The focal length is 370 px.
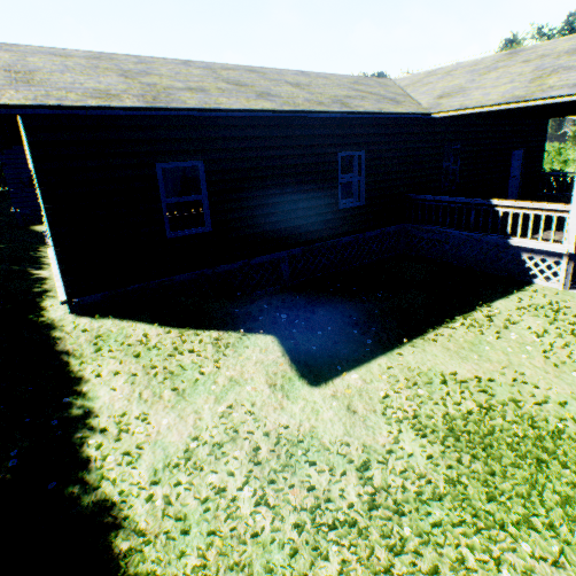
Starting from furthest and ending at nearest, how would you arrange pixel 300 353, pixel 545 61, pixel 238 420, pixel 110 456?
pixel 545 61
pixel 300 353
pixel 238 420
pixel 110 456

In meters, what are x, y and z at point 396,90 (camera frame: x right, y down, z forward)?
(4.17, -7.60, 13.44)

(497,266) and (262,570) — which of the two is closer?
(262,570)

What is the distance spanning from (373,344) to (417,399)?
1533 mm

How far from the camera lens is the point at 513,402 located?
527cm

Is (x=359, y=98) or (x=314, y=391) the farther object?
(x=359, y=98)

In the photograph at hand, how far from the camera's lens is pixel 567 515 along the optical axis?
3.71m

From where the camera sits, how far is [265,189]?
9119mm

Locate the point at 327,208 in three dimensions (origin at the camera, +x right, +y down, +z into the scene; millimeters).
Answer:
(1149, -2309, 10369)

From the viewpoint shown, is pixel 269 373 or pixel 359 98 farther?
pixel 359 98

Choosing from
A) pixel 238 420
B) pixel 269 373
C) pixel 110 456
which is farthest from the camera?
pixel 269 373

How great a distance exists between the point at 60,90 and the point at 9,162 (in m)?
15.5

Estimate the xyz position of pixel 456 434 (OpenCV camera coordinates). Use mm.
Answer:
(2163, 1861, 4783)

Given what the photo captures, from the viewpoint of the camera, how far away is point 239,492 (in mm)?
4269

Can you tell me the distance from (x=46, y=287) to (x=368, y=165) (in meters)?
9.09

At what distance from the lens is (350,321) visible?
7670mm

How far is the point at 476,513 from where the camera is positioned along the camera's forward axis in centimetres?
382

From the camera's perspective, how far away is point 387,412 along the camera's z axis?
17.4 ft

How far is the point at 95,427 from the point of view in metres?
5.14

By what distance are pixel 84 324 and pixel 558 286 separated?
1080cm

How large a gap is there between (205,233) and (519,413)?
22.5ft

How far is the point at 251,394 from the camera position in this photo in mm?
5707

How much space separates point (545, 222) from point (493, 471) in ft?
34.6
